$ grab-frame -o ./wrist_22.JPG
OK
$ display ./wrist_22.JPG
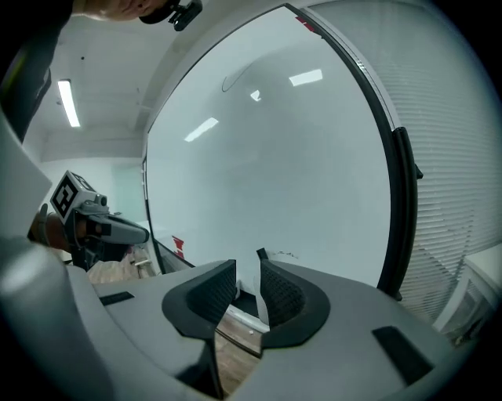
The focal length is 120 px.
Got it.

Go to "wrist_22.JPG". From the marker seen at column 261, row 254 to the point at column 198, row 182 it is 10.1 inches.
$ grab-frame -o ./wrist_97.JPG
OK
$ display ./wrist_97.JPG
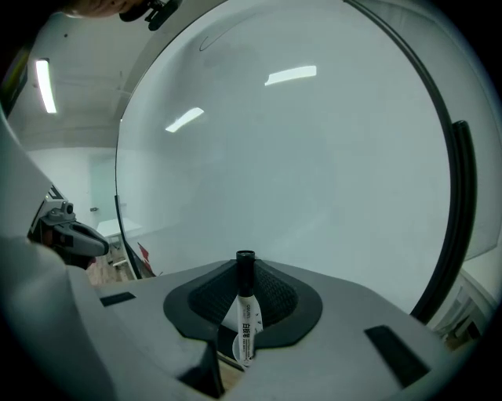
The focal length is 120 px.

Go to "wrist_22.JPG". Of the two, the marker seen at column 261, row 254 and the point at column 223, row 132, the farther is the point at column 223, row 132.
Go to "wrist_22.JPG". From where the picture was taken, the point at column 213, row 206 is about 11.6 inches away.
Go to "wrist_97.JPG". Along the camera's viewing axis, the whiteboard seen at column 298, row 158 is 3.3 inches out.
